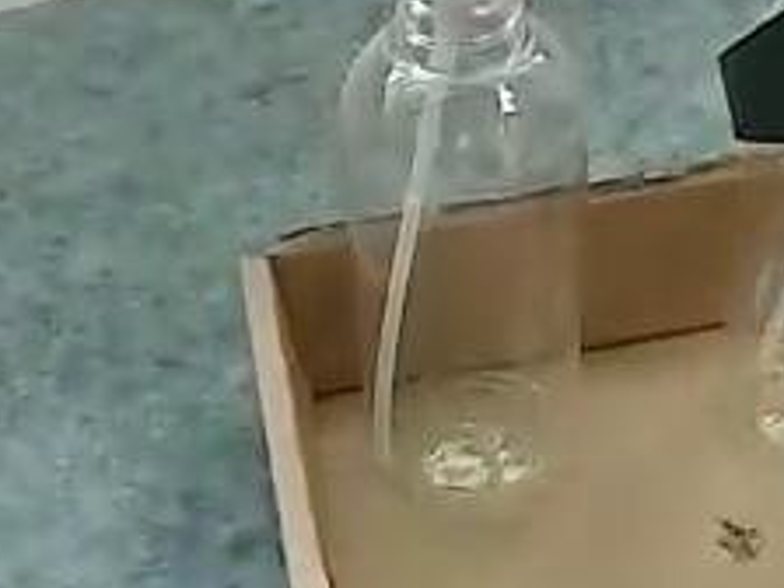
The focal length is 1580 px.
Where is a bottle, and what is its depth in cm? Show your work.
Pixel: (460, 106)
Edges: (344, 87), (579, 87)
Apparent size = 579 - 344 = 235 px
Actual size ≈ 3.8 cm
Depth = focal length × actual size / apparent size = 1580 × 3.8 / 235 = 25.5 cm
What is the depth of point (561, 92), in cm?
25.4
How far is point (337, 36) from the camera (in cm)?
41.7
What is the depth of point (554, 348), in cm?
29.0
